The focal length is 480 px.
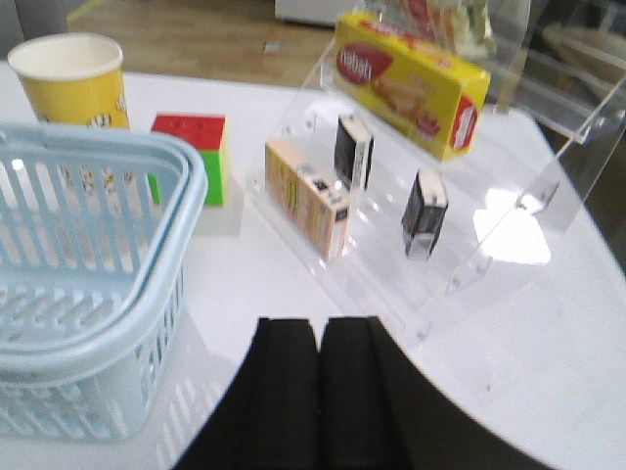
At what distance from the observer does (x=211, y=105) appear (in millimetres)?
829

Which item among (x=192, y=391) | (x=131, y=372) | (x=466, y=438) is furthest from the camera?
(x=192, y=391)

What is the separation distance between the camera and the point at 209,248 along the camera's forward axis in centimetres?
57.5

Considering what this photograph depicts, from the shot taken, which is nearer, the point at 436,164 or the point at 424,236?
the point at 424,236

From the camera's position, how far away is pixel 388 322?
51.2 centimetres

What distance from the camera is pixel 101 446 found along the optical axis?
39.4cm

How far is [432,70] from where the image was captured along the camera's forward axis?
446 mm

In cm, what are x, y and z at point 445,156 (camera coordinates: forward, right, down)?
(47.9, 13.4, -6.7)

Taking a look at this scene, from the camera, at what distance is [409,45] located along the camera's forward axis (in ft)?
1.574

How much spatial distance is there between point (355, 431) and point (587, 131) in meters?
0.394

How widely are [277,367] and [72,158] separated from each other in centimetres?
38.5

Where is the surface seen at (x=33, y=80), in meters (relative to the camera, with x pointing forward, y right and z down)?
(0.509, -0.289, -0.149)

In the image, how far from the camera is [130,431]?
1.258 ft

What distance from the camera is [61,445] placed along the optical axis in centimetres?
39.2

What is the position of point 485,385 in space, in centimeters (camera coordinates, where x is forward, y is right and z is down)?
(46.6, 16.9, 15.5)

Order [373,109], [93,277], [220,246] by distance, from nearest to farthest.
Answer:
[93,277] < [373,109] < [220,246]

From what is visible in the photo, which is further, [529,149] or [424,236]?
[529,149]

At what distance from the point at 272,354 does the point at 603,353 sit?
0.523 metres

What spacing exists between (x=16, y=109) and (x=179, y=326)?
51.5 centimetres

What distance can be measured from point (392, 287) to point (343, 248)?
0.257 ft

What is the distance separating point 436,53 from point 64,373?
16.12 inches

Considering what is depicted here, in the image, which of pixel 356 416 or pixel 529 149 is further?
pixel 529 149

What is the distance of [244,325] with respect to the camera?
0.496m
